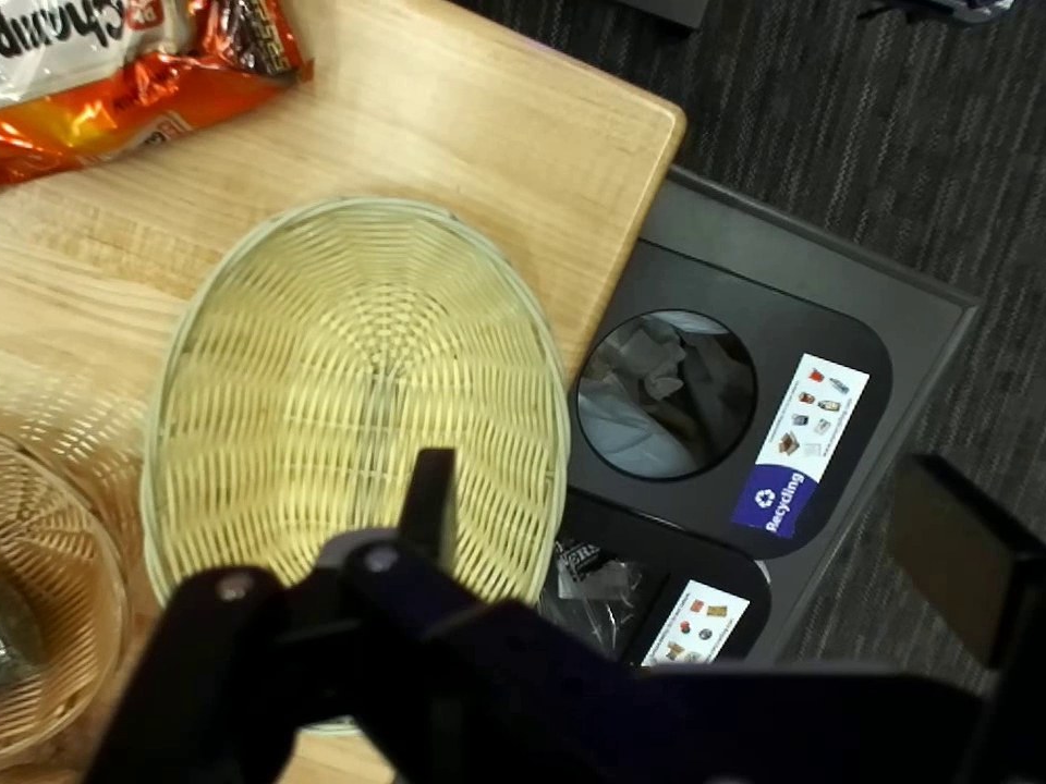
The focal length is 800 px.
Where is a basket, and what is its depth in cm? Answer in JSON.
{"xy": [366, 352], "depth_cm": 35.2}
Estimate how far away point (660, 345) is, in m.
0.84
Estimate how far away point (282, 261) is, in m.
0.31
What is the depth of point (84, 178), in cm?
33.5
